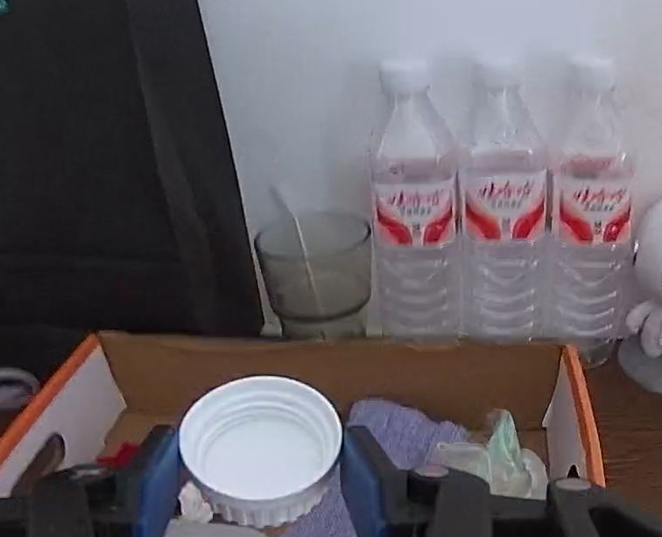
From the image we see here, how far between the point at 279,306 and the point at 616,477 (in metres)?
0.264

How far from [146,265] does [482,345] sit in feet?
0.735

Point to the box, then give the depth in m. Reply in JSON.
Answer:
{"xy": [581, 400], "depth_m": 0.329}

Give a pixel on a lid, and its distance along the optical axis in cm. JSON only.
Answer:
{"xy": [260, 447], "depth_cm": 13.5}

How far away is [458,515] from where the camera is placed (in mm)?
83

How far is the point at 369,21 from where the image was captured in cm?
43.4

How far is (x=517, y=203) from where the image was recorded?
41.5 centimetres

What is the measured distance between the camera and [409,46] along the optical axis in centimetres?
43.6

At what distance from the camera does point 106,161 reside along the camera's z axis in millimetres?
395

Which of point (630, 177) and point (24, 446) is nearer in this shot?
point (24, 446)

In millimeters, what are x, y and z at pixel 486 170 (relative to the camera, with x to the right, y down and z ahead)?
(102, -64, 415)

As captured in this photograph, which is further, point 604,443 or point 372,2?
point 372,2

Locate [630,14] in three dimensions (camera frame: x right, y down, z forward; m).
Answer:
(0.210, -0.174, 0.391)

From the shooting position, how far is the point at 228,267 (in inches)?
19.22

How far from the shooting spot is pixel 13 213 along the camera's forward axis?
0.436 meters

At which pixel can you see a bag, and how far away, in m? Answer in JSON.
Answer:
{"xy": [58, 147], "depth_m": 0.401}

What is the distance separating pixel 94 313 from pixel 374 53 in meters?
0.278

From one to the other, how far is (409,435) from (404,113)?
20.7cm

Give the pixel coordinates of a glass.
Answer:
(313, 274)

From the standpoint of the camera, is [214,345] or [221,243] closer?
[214,345]

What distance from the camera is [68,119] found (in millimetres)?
389
